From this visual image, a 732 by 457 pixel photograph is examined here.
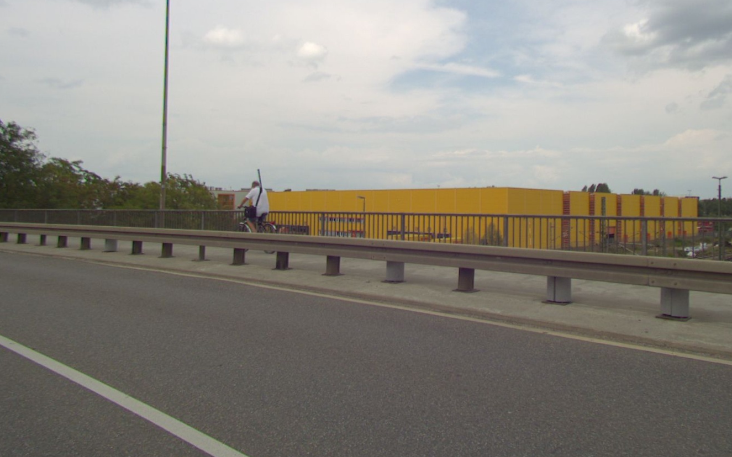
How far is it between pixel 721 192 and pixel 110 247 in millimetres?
46047

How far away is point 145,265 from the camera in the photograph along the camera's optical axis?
1065cm

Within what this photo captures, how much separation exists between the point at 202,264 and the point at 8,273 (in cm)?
310

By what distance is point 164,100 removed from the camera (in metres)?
18.4

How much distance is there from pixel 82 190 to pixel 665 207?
51370 mm

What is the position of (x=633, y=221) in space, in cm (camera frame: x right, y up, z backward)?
(434, 10, -867)

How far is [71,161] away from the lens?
2221 inches

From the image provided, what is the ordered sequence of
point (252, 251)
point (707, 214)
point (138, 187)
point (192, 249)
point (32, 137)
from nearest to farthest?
point (707, 214) < point (252, 251) < point (192, 249) < point (32, 137) < point (138, 187)

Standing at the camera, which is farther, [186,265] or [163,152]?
[163,152]

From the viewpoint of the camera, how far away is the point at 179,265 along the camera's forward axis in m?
10.3

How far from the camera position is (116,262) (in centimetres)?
1097

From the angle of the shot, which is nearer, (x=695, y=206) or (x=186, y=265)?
(x=695, y=206)

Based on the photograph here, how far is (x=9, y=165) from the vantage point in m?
40.7

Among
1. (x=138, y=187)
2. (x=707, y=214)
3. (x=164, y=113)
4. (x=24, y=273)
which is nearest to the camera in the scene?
(x=707, y=214)

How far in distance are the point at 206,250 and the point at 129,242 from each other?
4.29 meters

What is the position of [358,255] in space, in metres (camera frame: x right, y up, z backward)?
(-0.12, -0.50, -10.65)

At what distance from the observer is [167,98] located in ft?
60.5

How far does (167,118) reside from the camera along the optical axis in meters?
18.6

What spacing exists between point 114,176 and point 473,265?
167 ft

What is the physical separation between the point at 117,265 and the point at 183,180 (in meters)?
50.5

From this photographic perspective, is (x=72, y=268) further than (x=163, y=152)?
No

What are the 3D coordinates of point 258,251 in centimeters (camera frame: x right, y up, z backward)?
(-221, -46, -1172)

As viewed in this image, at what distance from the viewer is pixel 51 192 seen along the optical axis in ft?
138
